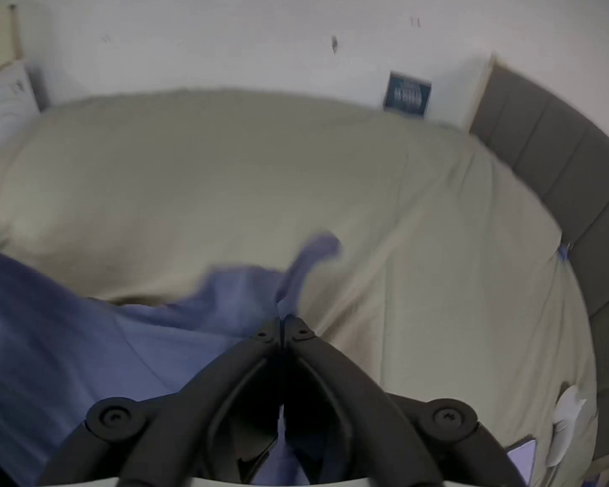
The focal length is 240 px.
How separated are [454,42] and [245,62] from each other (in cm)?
80.0

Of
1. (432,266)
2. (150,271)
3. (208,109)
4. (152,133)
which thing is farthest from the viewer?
(208,109)

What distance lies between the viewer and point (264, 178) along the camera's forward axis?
381mm

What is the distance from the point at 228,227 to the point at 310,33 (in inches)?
30.02

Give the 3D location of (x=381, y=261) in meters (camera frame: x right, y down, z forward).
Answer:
(0.101, 0.024, 0.305)

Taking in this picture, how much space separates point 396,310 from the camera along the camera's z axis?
0.870ft

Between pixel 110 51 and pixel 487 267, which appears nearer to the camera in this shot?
pixel 487 267

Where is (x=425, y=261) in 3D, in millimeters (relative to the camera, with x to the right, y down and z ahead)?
(168, 28, 311)

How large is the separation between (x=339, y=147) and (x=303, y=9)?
1.882 feet

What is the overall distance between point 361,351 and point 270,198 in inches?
9.58

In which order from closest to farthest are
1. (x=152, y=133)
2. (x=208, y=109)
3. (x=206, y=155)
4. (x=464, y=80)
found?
1. (x=206, y=155)
2. (x=152, y=133)
3. (x=208, y=109)
4. (x=464, y=80)

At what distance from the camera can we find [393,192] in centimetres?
39.7

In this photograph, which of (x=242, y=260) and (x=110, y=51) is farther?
(x=110, y=51)

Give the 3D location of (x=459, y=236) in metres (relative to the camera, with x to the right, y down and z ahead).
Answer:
(0.257, -0.006, 0.347)

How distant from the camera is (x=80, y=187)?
12.29 inches

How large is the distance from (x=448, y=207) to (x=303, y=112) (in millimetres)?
447

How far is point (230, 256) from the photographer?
282 millimetres

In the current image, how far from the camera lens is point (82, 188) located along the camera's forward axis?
31.2 cm

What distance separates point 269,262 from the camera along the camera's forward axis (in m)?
0.28

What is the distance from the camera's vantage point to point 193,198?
0.33m

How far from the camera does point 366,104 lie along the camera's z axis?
803 millimetres

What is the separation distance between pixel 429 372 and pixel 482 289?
155 mm

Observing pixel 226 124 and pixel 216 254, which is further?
pixel 226 124
